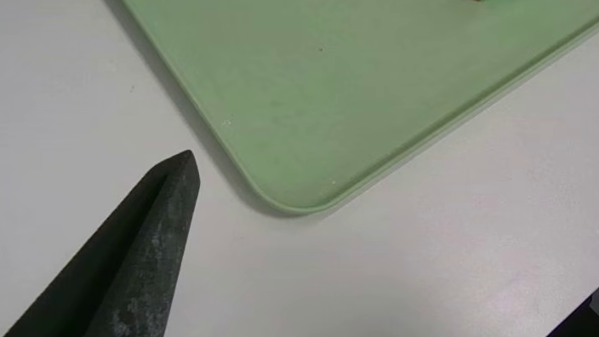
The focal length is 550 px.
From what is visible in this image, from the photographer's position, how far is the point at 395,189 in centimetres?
33.2

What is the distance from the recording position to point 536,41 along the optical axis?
380mm

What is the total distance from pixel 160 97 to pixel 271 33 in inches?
3.09

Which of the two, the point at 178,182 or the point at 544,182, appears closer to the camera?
the point at 178,182

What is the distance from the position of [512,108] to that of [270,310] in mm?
209

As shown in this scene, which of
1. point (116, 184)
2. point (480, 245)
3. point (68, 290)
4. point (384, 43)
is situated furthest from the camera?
point (384, 43)

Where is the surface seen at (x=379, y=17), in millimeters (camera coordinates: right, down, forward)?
(54, -100, 363)

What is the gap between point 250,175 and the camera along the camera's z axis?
0.31 meters

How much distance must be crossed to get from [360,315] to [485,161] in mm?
130

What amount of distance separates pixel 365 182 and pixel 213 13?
138 mm

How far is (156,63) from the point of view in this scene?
1.089 feet

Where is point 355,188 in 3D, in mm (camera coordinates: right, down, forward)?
(33, 12, 317)

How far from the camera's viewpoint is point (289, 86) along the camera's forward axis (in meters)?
0.34

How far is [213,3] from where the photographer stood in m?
0.35

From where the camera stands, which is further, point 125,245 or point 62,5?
point 62,5

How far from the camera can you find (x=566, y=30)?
388 millimetres

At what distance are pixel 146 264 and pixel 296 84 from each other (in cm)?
25.7

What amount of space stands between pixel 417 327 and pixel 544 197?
12.5cm

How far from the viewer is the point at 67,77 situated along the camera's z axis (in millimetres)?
321

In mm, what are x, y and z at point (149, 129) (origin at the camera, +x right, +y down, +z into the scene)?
(-82, -21, 319)

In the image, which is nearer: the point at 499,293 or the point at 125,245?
the point at 125,245

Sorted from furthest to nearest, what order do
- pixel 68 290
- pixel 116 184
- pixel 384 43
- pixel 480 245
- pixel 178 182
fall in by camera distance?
1. pixel 384 43
2. pixel 480 245
3. pixel 116 184
4. pixel 178 182
5. pixel 68 290

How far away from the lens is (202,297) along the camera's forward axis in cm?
29.7
